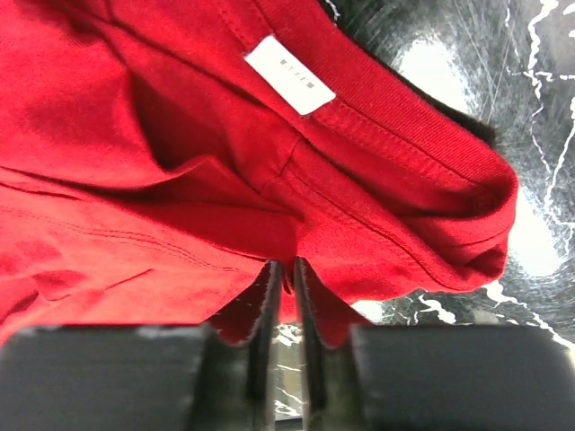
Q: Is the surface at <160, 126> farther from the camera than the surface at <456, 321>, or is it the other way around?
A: The surface at <456, 321>.
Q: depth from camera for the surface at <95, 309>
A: 253 mm.
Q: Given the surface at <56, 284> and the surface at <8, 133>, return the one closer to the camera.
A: The surface at <8, 133>.
